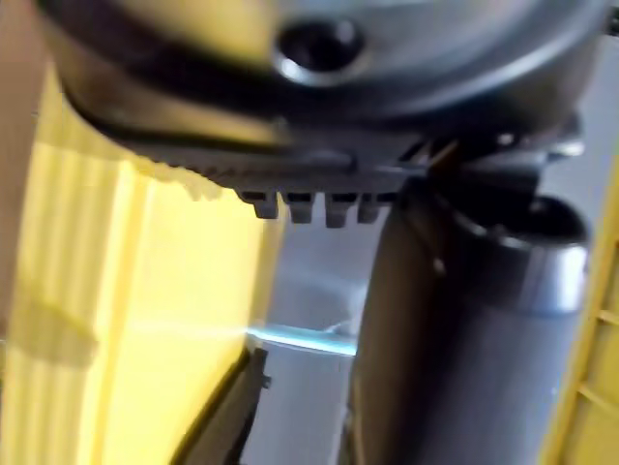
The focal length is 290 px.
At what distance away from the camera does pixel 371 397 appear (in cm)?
6.5

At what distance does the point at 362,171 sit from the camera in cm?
6.3

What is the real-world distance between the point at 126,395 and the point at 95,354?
0.042 meters

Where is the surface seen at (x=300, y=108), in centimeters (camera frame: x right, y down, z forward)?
(-0.4, -2.3, 4.7)

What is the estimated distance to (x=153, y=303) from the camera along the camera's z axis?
0.154 m

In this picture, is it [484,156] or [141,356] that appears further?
[141,356]

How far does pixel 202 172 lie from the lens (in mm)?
66

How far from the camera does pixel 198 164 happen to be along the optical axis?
61 mm

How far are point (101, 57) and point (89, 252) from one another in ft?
0.313

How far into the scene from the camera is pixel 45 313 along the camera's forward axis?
11.2 centimetres

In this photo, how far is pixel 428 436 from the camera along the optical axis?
53mm

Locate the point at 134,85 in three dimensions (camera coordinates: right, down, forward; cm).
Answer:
(-3.0, -2.6, 4.6)

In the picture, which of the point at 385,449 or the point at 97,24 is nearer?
the point at 97,24

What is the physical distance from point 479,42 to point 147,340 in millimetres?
184

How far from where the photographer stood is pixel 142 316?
0.482 ft

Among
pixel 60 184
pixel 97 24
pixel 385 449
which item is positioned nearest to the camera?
pixel 97 24

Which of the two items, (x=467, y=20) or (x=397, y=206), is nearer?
(x=467, y=20)

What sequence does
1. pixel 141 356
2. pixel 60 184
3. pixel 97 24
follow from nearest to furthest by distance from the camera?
pixel 97 24
pixel 60 184
pixel 141 356

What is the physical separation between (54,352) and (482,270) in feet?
0.505

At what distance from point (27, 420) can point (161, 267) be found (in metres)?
0.081

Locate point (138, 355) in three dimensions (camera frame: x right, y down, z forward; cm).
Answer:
(-9.7, 5.6, 15.2)

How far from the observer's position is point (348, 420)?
3.36 inches
